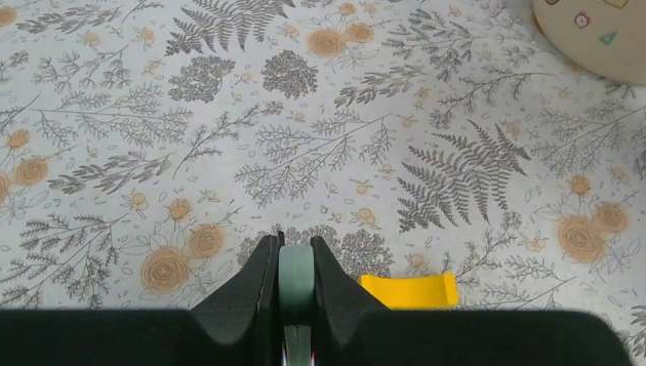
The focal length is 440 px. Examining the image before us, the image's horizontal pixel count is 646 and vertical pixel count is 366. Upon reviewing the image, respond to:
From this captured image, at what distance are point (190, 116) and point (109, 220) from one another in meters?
0.12

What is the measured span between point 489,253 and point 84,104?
0.41 meters

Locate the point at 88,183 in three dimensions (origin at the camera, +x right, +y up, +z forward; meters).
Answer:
(-0.212, 0.000, 0.387)

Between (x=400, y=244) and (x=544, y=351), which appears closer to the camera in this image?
(x=544, y=351)

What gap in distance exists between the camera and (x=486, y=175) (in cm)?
42.6

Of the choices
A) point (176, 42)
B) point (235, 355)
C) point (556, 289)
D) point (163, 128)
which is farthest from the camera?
point (176, 42)

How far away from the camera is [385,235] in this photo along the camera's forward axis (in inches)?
15.39

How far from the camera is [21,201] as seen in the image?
37.3cm

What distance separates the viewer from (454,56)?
48.7 cm

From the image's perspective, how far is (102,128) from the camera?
1.351 ft

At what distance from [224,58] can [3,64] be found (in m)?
0.23

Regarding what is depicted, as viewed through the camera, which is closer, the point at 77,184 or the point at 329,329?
the point at 329,329

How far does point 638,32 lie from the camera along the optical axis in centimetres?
42.1

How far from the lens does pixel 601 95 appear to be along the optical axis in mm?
481

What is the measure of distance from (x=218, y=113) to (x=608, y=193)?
15.04 inches

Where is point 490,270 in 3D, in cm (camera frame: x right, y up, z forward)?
(14.4, -7.5, 38.5)

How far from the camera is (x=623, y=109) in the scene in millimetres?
475

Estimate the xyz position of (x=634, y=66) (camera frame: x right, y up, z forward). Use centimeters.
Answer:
(31.4, 11.8, 45.7)

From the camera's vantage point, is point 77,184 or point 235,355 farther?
point 77,184

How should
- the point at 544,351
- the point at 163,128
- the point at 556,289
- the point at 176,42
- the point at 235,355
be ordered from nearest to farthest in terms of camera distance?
1. the point at 544,351
2. the point at 235,355
3. the point at 556,289
4. the point at 163,128
5. the point at 176,42

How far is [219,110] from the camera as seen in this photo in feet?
1.42

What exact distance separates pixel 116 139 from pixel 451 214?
32.0 centimetres

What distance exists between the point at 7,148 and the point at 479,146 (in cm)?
44.9
